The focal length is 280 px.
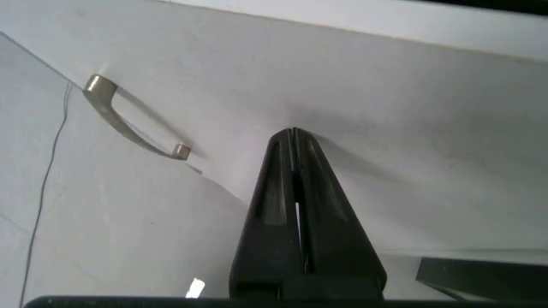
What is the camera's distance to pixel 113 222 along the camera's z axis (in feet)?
3.237

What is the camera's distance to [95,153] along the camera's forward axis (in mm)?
1078

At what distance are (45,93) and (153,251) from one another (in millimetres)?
890

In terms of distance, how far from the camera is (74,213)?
1.025 m

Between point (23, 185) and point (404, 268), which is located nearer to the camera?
point (404, 268)

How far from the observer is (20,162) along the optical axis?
44.54 inches

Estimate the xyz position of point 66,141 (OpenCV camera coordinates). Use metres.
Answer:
(-0.823, -0.045, 1.123)

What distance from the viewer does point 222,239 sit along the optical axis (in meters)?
0.900

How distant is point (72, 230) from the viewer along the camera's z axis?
100.9cm

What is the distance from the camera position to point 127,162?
3.411ft

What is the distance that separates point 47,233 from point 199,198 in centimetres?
59.9

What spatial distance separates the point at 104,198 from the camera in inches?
40.04

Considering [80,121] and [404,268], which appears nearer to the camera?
[404,268]

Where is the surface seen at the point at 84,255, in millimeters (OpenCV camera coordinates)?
(-653, 358, 976)

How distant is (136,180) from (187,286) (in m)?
0.408

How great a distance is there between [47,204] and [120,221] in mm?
327

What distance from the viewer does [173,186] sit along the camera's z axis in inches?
38.47

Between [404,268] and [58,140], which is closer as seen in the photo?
[404,268]

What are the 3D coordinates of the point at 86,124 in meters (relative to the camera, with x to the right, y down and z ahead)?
(-0.750, -0.115, 1.133)

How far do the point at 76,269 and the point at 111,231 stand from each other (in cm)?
17.2

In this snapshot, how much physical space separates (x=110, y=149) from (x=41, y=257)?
0.446 m
